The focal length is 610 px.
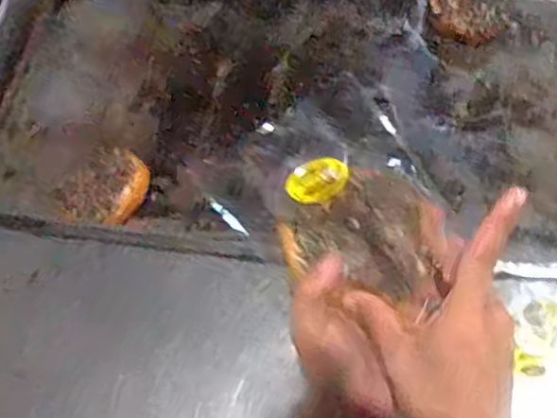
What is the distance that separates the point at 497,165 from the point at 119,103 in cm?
44.8

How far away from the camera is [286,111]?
2.325 ft

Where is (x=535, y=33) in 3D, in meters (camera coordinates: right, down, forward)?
(0.298, -0.204, 0.666)

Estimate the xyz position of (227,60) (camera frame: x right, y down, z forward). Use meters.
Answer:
(-0.057, -0.179, 0.753)

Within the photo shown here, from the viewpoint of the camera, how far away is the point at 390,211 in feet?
1.221

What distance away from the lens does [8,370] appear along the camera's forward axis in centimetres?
67.4

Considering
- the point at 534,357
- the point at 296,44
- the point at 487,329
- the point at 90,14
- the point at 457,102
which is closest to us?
the point at 487,329

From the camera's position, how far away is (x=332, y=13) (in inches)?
28.23

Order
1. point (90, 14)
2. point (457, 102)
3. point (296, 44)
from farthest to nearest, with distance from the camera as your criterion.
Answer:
1. point (90, 14)
2. point (296, 44)
3. point (457, 102)

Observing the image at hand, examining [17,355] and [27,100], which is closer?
[17,355]

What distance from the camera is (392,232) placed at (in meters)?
0.366

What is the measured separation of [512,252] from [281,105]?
0.310 metres

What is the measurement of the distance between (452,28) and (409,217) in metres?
0.372

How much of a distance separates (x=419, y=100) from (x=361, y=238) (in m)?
0.336

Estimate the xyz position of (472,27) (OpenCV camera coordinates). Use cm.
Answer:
(21.6, -20.3, 65.3)

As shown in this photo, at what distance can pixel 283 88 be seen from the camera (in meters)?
0.718

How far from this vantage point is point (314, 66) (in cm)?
71.1

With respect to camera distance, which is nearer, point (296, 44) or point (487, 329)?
point (487, 329)

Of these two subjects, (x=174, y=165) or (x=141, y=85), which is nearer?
(x=174, y=165)

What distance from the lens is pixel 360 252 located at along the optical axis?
14.22 inches

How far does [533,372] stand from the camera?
1.773 ft

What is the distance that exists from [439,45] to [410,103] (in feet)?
0.254

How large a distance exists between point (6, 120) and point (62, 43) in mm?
114
